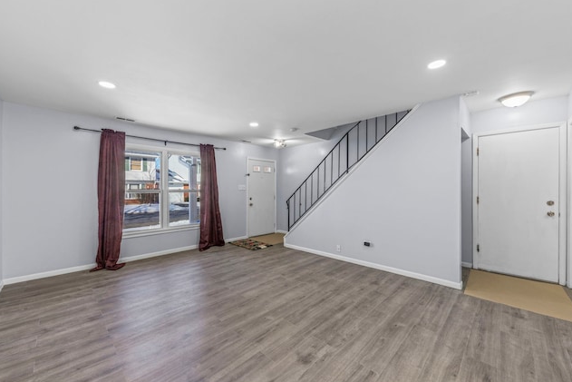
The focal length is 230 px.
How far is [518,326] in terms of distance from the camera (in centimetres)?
234

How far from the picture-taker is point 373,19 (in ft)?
5.70

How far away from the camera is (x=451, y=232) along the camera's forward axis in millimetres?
3217

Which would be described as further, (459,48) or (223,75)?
(223,75)

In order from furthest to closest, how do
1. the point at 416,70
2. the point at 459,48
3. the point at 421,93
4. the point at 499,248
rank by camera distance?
the point at 499,248, the point at 421,93, the point at 416,70, the point at 459,48

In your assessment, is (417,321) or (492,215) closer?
(417,321)

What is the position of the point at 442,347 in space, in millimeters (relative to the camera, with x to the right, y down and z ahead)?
(1384, 1383, 2037)

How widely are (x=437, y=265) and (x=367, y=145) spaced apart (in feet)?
10.1

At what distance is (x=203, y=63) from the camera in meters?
2.35

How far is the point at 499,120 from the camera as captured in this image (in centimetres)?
373

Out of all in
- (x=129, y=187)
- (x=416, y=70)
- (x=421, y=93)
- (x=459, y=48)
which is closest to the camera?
(x=459, y=48)

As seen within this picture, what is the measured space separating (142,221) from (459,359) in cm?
537

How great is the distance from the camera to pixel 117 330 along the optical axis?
2.32 m

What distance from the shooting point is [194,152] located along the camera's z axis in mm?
5418

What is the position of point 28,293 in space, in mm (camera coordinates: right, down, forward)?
(-3444, 1370, 3124)

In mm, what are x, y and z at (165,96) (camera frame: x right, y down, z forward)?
(-1647, -1288, 3190)

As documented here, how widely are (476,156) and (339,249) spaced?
9.38 ft

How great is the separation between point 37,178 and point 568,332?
6.91m

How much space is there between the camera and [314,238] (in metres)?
5.06

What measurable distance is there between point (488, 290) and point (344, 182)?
8.47 ft

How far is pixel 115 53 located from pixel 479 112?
5152 mm

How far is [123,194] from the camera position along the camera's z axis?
4.30 meters

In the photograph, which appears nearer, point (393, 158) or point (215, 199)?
point (393, 158)
